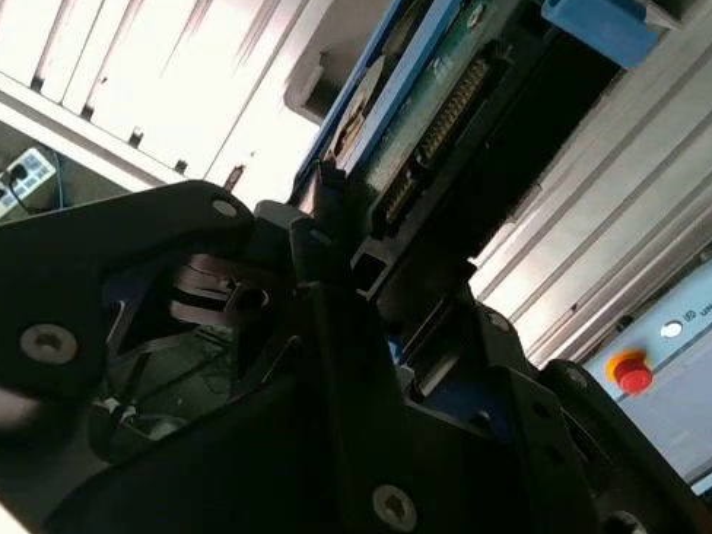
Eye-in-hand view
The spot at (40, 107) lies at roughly 43.3cm from the camera.
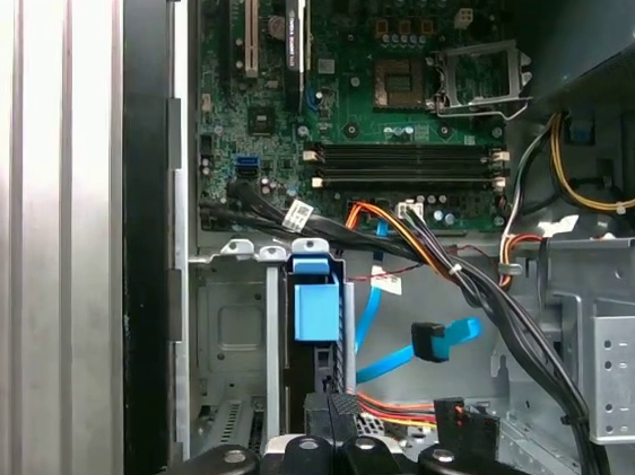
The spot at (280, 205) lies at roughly 35.0cm from the camera.
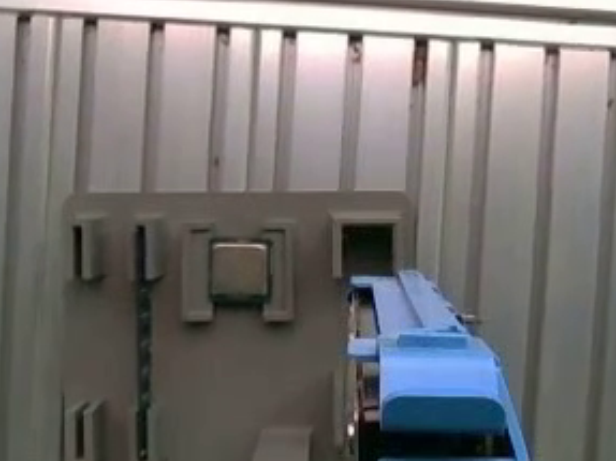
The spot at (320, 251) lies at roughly 51.0cm from the camera.
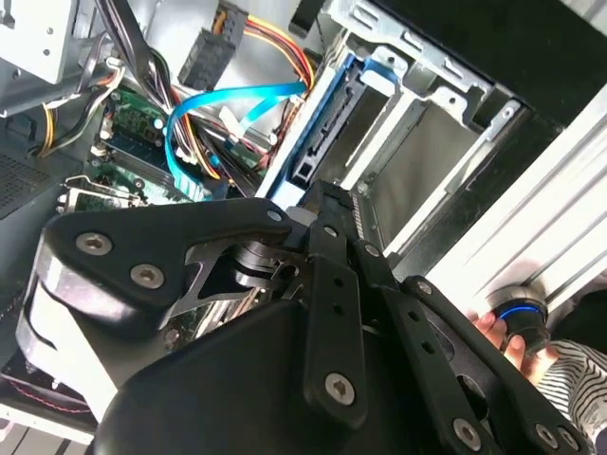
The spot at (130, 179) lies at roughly 36.8cm from the camera.
